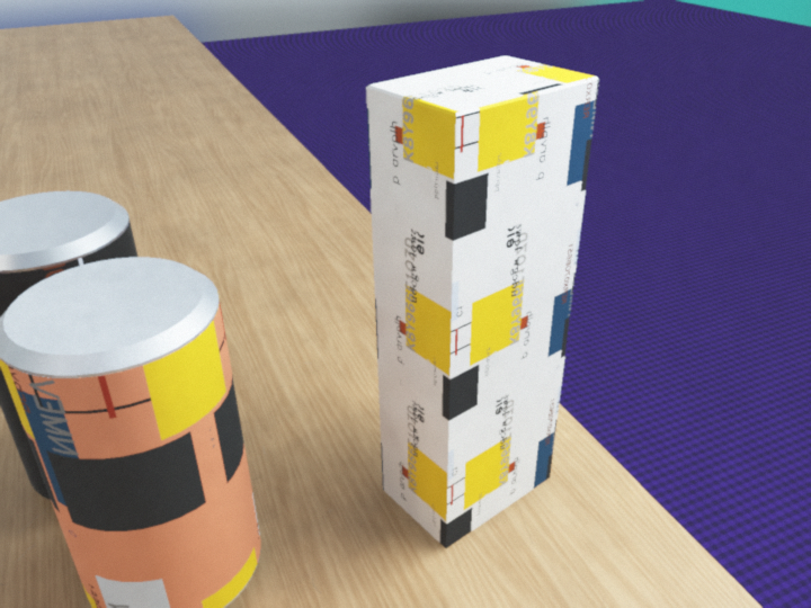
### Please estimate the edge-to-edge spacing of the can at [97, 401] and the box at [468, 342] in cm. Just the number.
5.6

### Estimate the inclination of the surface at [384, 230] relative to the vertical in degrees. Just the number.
0

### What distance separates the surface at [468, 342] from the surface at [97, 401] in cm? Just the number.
11.6

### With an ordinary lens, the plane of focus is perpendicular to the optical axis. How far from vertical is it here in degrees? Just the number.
31

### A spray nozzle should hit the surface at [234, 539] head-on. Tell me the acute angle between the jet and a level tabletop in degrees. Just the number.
0

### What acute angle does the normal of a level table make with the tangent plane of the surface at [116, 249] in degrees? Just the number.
0

